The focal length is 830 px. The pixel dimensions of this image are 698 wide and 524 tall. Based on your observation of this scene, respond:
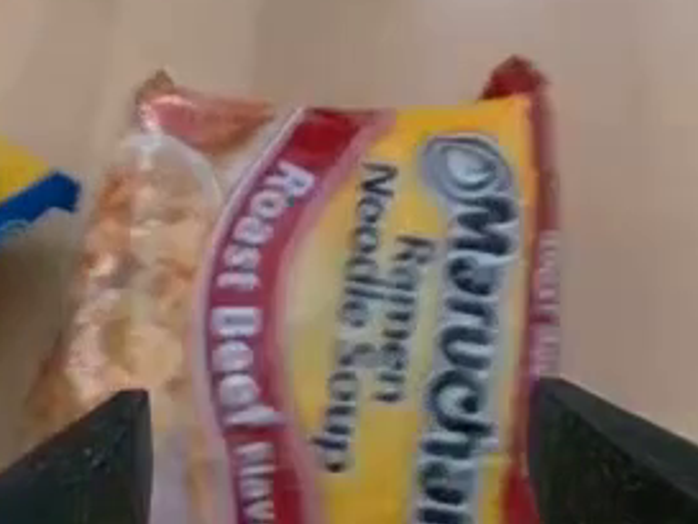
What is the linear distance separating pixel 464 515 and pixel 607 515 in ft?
0.279

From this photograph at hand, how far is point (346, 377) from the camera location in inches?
6.73

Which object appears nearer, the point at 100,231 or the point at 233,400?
the point at 233,400

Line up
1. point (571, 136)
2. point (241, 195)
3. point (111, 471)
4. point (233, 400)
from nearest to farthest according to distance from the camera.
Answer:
point (111, 471)
point (233, 400)
point (241, 195)
point (571, 136)

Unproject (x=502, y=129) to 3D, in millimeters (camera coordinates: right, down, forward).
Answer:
(35, -31, 200)

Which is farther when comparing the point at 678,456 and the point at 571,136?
the point at 571,136

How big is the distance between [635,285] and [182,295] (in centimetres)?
11.8

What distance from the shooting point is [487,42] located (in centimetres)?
26.3

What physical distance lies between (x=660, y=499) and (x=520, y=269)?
0.361 ft

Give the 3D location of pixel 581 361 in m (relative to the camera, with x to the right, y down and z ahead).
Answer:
(0.056, 0.025, 0.210)

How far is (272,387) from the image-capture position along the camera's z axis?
0.546 ft

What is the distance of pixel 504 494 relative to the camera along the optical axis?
0.562ft

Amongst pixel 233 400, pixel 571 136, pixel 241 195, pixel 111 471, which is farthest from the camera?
pixel 571 136

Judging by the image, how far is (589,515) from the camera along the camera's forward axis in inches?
3.54

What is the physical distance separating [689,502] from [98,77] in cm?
22.3

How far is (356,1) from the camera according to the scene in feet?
0.892

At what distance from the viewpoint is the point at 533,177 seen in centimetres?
19.5

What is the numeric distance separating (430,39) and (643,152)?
0.071m

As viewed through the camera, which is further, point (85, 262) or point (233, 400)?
point (85, 262)

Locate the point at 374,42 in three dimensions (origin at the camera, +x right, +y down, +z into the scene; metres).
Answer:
(0.007, -0.068, 0.263)

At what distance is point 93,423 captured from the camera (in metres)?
0.092

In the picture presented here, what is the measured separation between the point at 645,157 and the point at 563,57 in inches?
1.63

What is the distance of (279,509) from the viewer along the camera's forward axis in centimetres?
16.0
